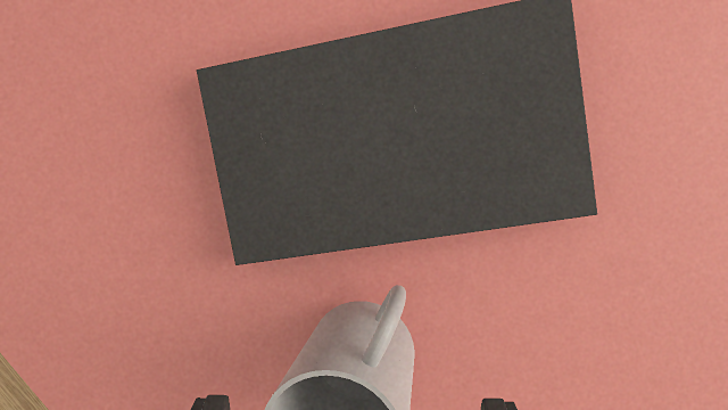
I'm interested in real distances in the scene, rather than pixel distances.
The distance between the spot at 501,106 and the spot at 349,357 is 18.4 centimeters.
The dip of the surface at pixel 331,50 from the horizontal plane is 0°.
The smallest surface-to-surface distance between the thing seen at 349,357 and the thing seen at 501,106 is 3.0 centimeters.
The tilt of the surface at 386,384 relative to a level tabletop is 90°.
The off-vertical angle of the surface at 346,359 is 0°.
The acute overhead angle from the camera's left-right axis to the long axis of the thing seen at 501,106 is 10°.
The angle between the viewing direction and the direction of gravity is 11°.
